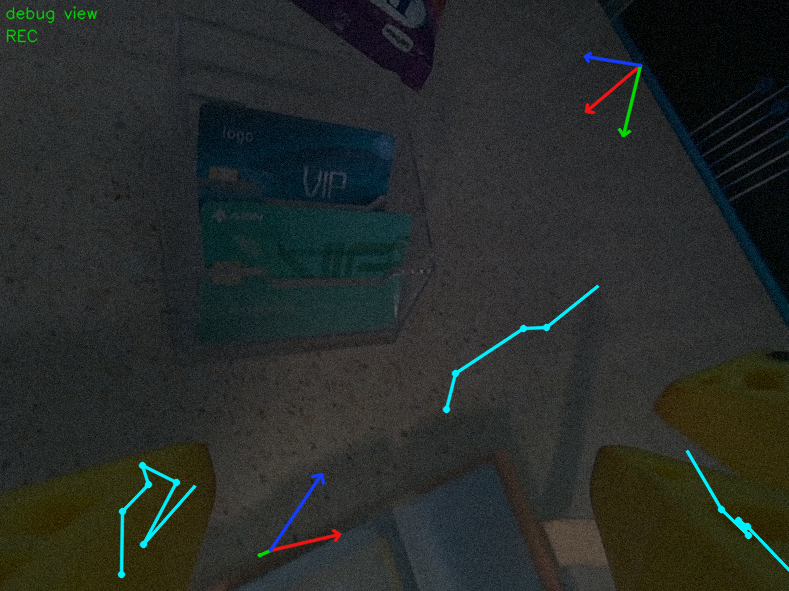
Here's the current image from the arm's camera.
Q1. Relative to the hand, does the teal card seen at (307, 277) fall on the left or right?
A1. left

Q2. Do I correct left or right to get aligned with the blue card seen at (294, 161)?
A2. left

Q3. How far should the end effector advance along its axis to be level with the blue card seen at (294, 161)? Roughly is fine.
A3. approximately 5 in

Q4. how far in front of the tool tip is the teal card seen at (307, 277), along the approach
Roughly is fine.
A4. approximately 4 in

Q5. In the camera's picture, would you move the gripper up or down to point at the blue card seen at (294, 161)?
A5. up

